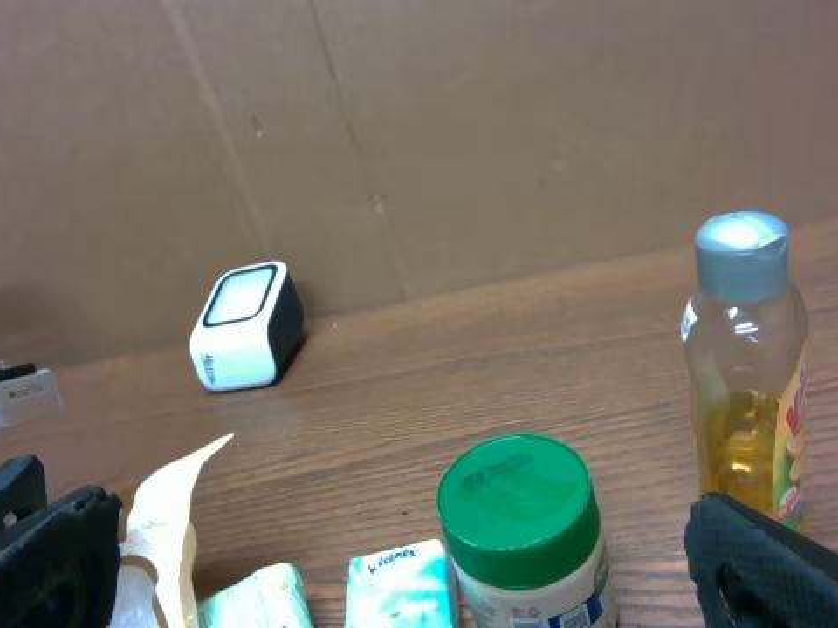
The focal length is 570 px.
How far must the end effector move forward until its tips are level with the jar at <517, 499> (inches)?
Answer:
Roughly 4.2 in ahead of the tips.
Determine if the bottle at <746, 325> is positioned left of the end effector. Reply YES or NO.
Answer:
NO
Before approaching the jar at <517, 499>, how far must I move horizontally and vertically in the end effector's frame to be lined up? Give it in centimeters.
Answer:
Shift 4.0 cm to the right and 9.5 cm down.
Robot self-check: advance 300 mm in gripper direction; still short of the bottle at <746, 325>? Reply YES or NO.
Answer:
NO
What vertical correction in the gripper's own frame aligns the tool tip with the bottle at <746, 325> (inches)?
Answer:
It's 0.8 in down.
